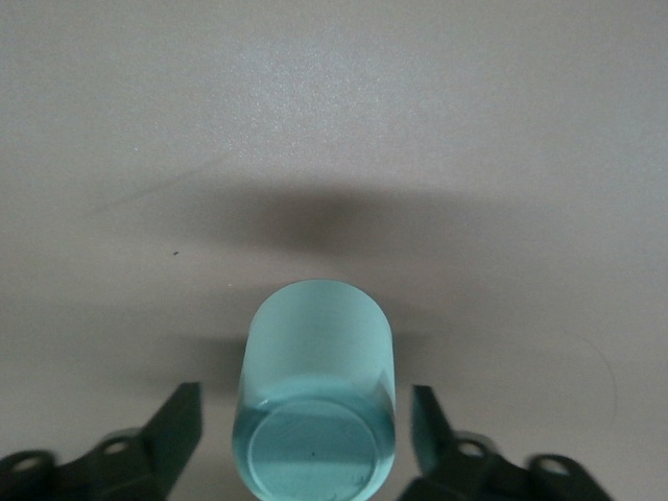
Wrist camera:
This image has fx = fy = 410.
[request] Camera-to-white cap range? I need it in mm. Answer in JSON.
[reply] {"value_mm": null}
[request] Estimate how far the surface at (572,139) lies from the surface at (168,424) in the physical scene. I need it in mm. Answer in JSON.
[reply] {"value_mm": 209}
